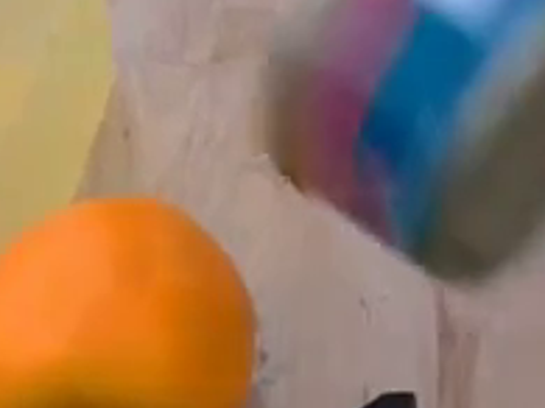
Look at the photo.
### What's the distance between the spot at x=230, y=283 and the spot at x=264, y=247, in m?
0.081

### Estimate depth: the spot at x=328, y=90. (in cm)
17.0

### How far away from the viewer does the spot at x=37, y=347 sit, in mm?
227

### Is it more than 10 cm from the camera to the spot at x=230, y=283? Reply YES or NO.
YES

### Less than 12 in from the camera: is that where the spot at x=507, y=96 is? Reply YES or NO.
YES

